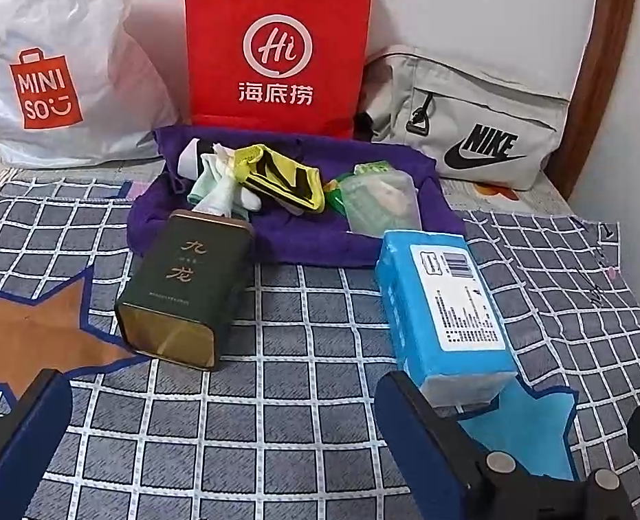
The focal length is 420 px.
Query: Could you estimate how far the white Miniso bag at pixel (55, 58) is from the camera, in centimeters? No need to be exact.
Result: 35cm.
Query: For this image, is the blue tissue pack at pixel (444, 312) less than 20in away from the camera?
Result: Yes.
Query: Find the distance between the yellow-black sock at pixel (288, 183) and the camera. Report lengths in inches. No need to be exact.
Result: 18in.
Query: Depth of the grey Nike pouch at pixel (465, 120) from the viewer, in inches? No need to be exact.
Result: 22in.
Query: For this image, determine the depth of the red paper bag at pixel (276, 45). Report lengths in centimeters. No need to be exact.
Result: 47cm.
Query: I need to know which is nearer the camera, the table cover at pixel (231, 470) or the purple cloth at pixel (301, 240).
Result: The table cover.
